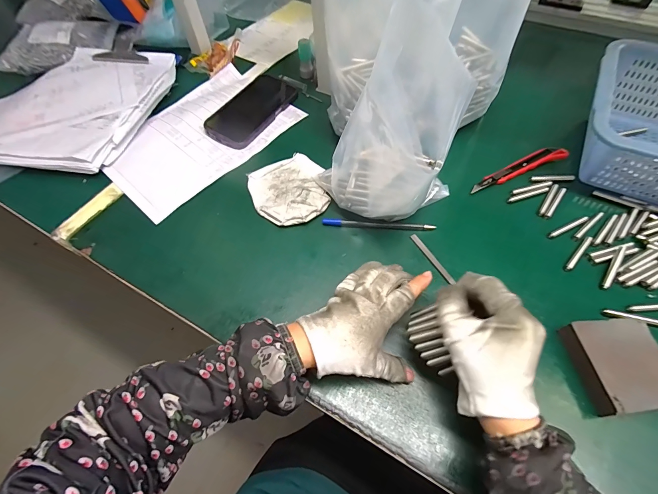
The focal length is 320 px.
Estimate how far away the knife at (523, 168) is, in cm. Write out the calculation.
Opposite edges: (471, 189), (568, 151)
Real size across the line of sight ~ 14.5 cm
Apparent size = sqrt((568 - 471)**2 + (189 - 151)**2) = 104 px
Distance = focal length * real size / apparent size = 320 * 14.5 / 104 = 44.6 cm
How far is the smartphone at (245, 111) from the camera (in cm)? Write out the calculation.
Opposite edges: (216, 141), (286, 82)
Real size across the line of sight ~ 15.2 cm
Apparent size = sqrt((286 - 216)**2 + (141 - 82)**2) = 92 px
Distance = focal length * real size / apparent size = 320 * 15.2 / 92 = 52.9 cm
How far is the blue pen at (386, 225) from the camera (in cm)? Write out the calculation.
Opposite edges: (322, 221), (435, 229)
Real size across the line of sight ~ 14.5 cm
Apparent size = sqrt((435 - 322)**2 + (229 - 221)**2) = 113 px
Distance = focal length * real size / apparent size = 320 * 14.5 / 113 = 41.1 cm
